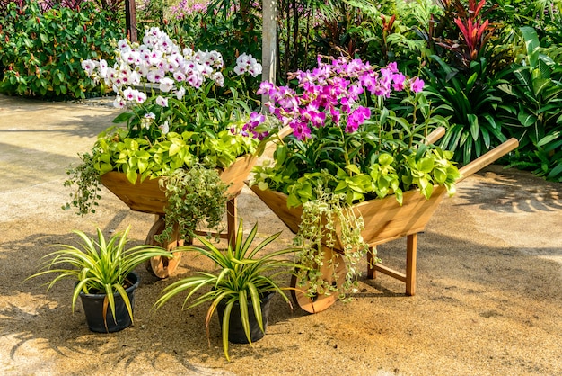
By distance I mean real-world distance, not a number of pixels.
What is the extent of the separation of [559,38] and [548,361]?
3.92 meters

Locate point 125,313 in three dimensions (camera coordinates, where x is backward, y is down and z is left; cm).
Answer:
(-290, 54, 67)

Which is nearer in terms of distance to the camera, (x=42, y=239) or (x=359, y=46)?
(x=42, y=239)

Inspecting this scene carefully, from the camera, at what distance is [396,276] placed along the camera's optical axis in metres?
3.26

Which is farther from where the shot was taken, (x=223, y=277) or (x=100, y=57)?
(x=100, y=57)

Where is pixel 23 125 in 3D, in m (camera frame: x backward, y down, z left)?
(-6.99, -0.65, 2.66)

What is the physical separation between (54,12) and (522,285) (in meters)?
7.05

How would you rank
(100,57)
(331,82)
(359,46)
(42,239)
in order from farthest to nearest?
(100,57) > (359,46) > (42,239) > (331,82)

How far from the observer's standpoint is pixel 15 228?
4.11 meters

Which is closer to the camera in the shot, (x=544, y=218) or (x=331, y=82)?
(x=331, y=82)

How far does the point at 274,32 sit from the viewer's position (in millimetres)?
6441

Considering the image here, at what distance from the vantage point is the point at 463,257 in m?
3.71

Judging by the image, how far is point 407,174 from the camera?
9.49 feet

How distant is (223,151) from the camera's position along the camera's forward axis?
3.18 meters

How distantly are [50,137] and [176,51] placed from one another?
374 centimetres

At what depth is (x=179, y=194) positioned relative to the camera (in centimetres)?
297

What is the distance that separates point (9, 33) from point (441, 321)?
24.3 feet

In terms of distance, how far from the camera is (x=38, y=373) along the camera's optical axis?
2.57m

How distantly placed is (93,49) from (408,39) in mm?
4101

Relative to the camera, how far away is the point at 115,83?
3006 millimetres

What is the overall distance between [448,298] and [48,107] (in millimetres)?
6167

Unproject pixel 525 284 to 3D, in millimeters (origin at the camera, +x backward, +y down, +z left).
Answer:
(-3361, 481, -1219)

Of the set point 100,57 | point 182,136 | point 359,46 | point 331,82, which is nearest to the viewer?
point 331,82
